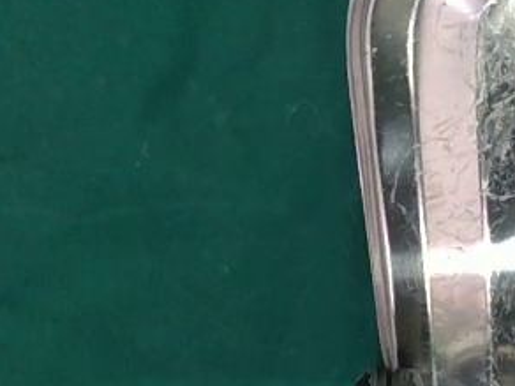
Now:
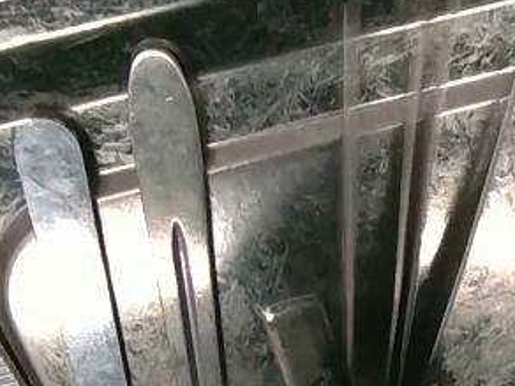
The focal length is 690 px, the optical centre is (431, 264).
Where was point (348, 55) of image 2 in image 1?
out of view
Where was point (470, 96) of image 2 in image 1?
out of view
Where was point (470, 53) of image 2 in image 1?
out of view
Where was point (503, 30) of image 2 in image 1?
out of view
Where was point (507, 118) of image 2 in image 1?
out of view
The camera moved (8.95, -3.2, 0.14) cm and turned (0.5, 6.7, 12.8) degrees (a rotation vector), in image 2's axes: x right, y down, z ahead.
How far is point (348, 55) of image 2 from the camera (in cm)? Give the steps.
In image 1: out of view, so can't triangulate
Depth by eye ≈ 12.6 cm
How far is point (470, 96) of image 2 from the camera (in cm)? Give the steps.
In image 1: out of view, so can't triangulate
Depth by eye ≈ 13.3 cm
